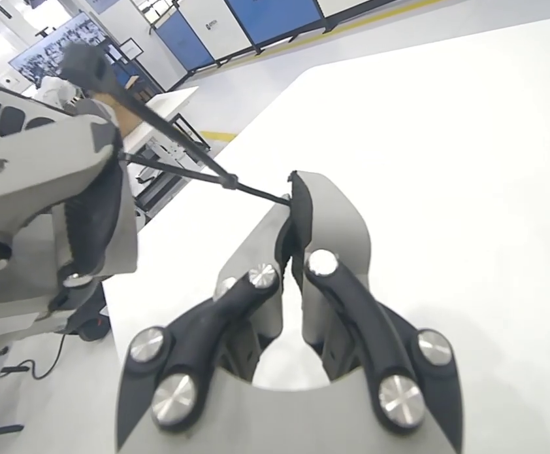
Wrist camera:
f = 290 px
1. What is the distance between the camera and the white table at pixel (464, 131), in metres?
Approximately 0.259 metres.
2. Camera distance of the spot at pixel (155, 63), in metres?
Estimated at 4.238 metres.
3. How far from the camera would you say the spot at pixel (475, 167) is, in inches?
The spot at pixel (475, 167) sits about 9.1 inches away.
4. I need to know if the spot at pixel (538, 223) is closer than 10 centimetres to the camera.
No
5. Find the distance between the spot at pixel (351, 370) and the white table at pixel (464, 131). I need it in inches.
Close to 11.1 inches.
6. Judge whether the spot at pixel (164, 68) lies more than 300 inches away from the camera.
No
